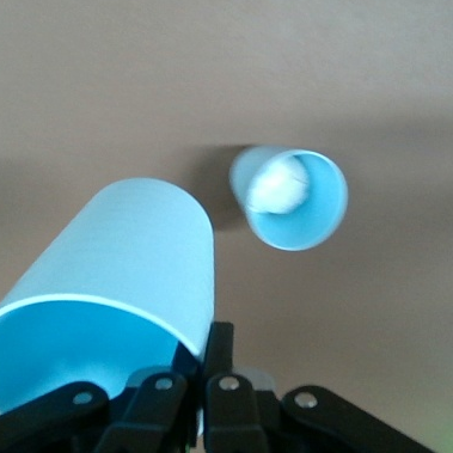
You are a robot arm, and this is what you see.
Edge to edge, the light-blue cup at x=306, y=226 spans 90 mm.
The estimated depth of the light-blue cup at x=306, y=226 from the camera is 385 mm.
